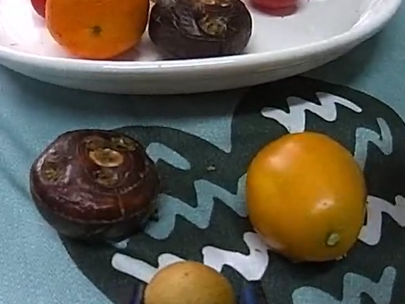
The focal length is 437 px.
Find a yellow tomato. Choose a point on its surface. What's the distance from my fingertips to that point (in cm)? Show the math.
Where the fingertips would meet: pixel (190, 294), depth ≈ 13.1 cm
Yellow tomato: pixel (305, 195), depth ≈ 11.6 cm
Ahead = object depth - fingertip depth = 11.6 - 13.1 = -1.5 cm
Right of the fingertips ≈ 3.1 cm
Down from the fingertips ≈ -3.1 cm
Straight-line distance = sqrt(ahead^2 + right^2 + down^2) = sqrt((-1.5)^2 + 3.1^2 + (-3.1)^2) = 4.6 cm
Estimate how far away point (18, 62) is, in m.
0.15
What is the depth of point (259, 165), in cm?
12.7
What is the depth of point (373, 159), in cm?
16.0
